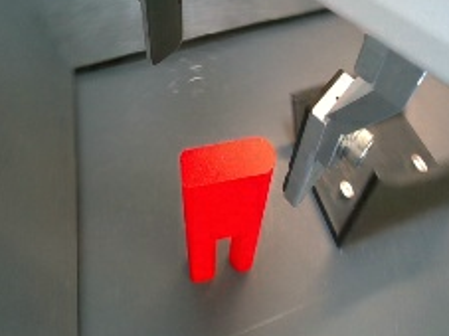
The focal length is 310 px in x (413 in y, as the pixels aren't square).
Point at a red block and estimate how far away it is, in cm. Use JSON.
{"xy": [224, 186], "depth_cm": 16.7}
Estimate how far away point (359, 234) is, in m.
0.247
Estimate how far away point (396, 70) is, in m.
0.084
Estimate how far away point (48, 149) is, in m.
0.268
